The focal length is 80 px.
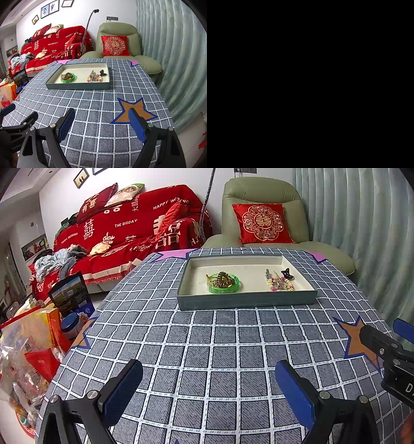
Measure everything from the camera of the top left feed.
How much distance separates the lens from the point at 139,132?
0.213ft

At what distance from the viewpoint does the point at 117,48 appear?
101.9cm

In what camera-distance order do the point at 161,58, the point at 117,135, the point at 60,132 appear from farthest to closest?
the point at 161,58 → the point at 117,135 → the point at 60,132

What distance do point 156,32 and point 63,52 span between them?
60.06 inches

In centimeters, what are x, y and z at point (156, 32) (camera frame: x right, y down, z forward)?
(74.9, -76.3, 68.8)

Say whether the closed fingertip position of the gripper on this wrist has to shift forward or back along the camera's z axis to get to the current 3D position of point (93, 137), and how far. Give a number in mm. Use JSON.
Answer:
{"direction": "forward", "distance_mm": 46}

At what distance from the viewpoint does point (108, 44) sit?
1030 mm

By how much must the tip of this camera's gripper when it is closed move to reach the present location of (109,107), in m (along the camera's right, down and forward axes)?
(0.024, 0.025, 0.124)

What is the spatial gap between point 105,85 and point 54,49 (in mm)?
1758

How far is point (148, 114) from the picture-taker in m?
0.22

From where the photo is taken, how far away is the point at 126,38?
1.04 m

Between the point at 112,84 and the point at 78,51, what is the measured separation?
2.772 ft

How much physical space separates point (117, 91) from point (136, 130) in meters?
0.24

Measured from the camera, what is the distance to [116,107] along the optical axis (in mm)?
254

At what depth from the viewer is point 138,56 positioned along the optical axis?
1036mm

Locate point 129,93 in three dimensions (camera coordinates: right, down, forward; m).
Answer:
(0.112, 0.021, 0.302)

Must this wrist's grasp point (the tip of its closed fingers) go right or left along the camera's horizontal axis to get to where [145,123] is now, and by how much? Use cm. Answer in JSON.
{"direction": "right", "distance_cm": 4.4}

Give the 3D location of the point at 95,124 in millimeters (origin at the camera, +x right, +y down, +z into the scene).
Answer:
(-17, 101, 206)

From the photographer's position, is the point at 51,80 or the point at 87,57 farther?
the point at 87,57

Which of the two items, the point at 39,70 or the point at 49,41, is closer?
the point at 39,70

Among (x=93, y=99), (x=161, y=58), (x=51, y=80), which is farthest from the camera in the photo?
(x=161, y=58)

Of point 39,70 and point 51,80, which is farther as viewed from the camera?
point 39,70

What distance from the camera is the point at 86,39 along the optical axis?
137.4 cm

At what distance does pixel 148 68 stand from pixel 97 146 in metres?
0.85

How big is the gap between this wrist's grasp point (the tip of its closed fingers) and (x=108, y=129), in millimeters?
99

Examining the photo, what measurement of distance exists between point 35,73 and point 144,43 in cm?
215.7

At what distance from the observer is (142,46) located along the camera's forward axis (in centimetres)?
116.5
